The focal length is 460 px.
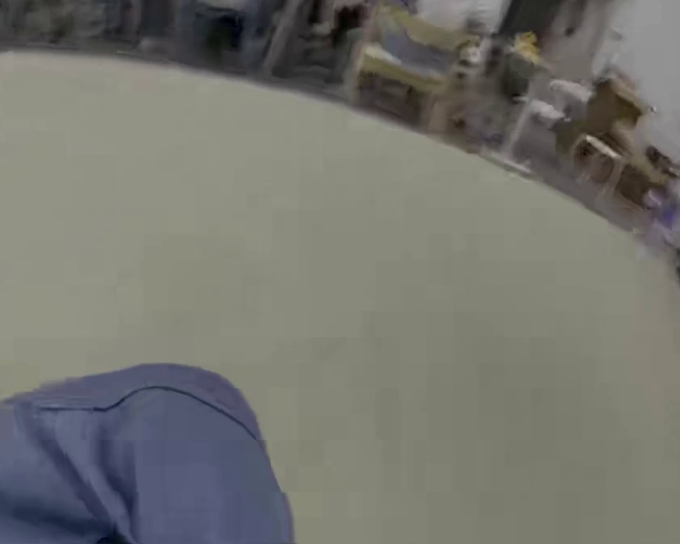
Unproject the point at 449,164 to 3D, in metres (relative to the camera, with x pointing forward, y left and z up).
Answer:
(1.008, -0.250, 0.236)

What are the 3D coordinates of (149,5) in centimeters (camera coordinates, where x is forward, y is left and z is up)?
(284.9, 119.7, 202.3)

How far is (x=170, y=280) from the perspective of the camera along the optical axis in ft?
1.40

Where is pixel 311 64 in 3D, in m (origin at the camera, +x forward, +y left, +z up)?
(3.812, 0.134, 1.792)

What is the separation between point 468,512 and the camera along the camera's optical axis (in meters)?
0.35

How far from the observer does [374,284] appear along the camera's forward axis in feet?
1.76

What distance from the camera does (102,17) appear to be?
302.5 centimetres

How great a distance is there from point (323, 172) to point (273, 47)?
2810mm

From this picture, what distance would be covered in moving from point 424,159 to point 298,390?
2.319 feet

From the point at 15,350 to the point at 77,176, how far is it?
30.6 centimetres

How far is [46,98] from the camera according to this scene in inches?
27.90

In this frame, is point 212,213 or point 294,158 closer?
point 212,213

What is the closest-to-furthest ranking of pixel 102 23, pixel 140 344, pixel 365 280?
pixel 140 344
pixel 365 280
pixel 102 23

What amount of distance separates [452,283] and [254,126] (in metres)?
0.45

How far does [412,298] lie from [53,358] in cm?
39.3

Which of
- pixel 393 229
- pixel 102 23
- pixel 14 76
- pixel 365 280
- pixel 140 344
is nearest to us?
pixel 140 344

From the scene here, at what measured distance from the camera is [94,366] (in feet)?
1.05

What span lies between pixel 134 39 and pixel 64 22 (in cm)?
71.2

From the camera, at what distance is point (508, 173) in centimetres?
115.1

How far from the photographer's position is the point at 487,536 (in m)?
0.34

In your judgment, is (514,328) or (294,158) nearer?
(514,328)

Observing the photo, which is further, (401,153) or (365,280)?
(401,153)

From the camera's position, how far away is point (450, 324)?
535 mm
